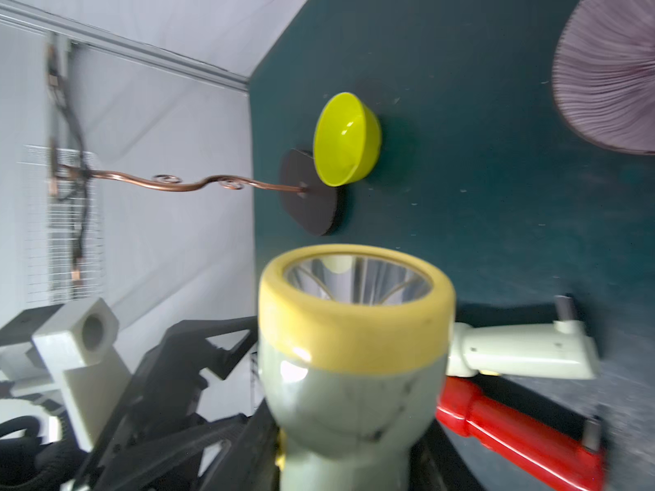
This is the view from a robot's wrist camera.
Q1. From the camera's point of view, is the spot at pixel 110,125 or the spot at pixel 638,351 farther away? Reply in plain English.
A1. The spot at pixel 110,125 sits farther back.

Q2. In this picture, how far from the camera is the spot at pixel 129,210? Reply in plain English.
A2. The depth is 26.0 in.

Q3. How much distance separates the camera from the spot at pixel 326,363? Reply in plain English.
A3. Its depth is about 2.4 in.

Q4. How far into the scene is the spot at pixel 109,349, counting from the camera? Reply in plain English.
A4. I'd say 7.6 in.

